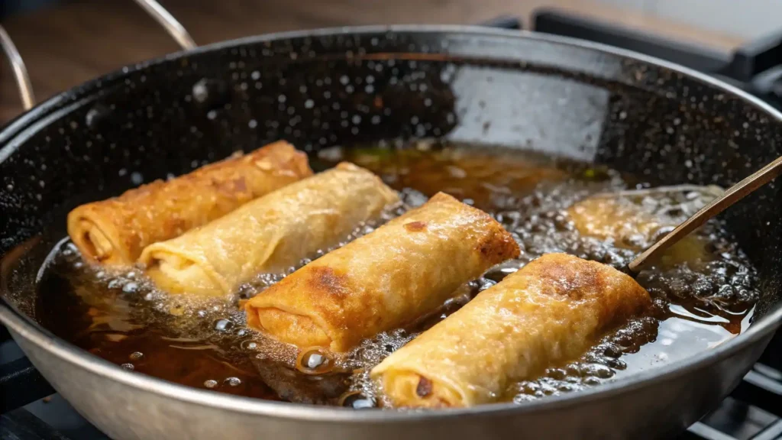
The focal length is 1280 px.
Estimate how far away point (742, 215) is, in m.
0.550
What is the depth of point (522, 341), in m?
0.444
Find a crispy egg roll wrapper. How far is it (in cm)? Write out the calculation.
Pixel: (512, 334)
Endpoints: (385, 392), (628, 277)
Span in pixels = √((628 − 385)² + (392 − 277)²) = 269 px
True span ≈ 9.5 cm
Depth = focal length × true span / span in pixels = 1280 × 9.5 / 269 = 45.2 cm
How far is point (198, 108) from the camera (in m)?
0.615
